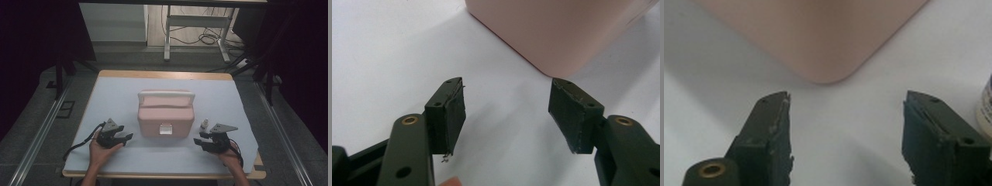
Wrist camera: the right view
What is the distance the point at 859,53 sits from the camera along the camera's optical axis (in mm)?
149

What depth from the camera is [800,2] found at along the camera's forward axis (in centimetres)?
11.3

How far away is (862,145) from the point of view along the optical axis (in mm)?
140

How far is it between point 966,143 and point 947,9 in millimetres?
128

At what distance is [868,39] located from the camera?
147 millimetres

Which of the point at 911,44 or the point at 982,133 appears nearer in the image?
the point at 982,133

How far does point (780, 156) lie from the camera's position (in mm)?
84

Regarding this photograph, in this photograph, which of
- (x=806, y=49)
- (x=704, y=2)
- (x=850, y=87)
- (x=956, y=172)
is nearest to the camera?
(x=956, y=172)

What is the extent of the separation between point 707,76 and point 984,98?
0.141m

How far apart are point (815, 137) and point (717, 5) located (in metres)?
0.092

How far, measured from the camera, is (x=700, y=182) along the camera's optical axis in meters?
0.063

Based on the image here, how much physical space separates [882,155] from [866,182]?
0.046 ft

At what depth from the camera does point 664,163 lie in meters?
0.148

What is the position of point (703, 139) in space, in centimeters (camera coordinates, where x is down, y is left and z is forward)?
(2.3, 6.2, 15.3)

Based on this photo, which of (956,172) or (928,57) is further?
(928,57)

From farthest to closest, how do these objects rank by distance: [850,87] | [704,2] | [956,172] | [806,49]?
[704,2] → [850,87] → [806,49] → [956,172]

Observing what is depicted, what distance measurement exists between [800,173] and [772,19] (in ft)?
0.223

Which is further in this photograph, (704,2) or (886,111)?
(704,2)

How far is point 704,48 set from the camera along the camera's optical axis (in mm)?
190

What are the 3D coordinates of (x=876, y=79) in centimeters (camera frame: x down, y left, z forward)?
(-0.7, -2.5, 15.9)

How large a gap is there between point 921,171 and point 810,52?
70mm

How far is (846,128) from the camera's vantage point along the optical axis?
0.146m

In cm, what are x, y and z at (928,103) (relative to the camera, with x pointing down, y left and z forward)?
(0.3, -2.9, 9.2)
